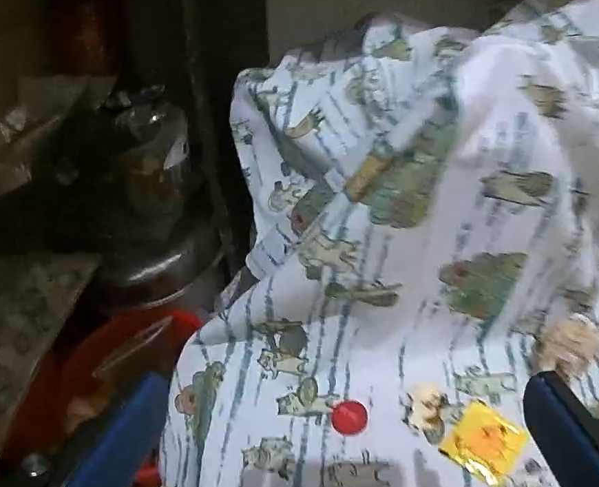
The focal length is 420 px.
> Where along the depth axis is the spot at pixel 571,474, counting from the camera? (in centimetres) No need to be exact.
7 cm.
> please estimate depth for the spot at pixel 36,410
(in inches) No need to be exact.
15 in.
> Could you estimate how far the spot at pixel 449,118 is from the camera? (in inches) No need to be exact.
9 in.
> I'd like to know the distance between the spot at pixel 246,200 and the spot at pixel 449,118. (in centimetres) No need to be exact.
39 cm.
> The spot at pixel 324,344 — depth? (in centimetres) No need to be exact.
34 cm.
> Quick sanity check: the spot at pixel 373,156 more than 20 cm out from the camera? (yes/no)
Yes.
